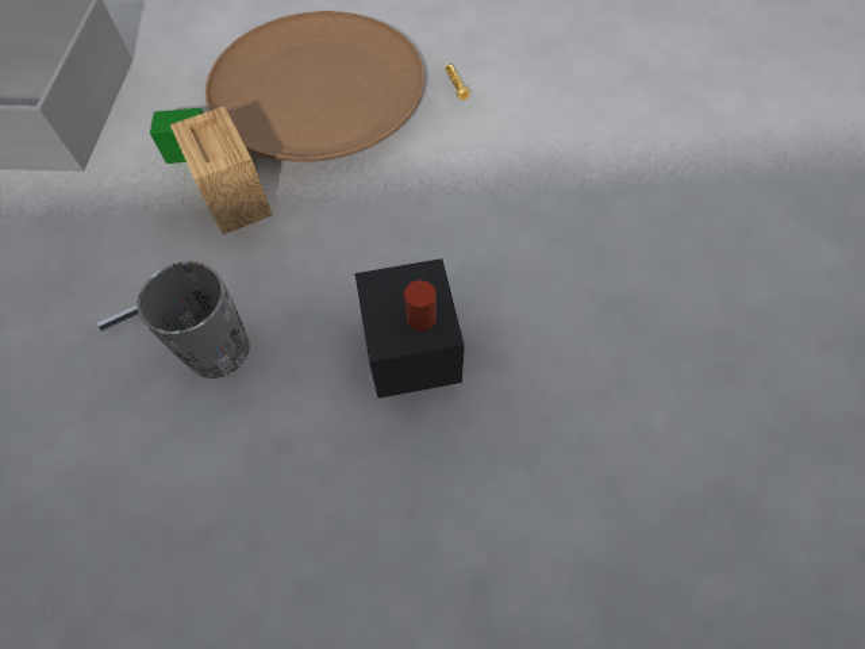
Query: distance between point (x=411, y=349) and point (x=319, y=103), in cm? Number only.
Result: 30.3
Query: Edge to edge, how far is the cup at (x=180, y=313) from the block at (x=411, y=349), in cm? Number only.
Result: 8.1
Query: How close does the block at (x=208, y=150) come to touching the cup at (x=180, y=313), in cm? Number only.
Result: 7.9
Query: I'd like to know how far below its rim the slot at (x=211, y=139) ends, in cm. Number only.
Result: 0.7
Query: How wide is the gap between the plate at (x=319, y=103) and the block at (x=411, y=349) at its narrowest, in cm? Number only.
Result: 14.9
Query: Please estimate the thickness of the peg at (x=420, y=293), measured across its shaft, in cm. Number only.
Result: 1.9
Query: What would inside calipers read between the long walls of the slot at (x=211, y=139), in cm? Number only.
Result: 2.2
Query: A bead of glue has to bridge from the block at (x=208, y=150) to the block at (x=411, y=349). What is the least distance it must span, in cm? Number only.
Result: 12.6
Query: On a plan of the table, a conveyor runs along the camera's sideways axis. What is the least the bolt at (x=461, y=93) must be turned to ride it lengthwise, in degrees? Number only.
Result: 71
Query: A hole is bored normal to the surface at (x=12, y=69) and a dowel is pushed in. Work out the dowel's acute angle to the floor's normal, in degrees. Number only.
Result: 0
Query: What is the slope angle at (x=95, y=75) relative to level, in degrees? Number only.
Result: 90
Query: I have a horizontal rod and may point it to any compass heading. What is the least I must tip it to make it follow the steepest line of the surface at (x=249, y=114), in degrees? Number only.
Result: 1
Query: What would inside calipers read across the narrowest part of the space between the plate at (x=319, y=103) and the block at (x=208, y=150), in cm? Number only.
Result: 0.5
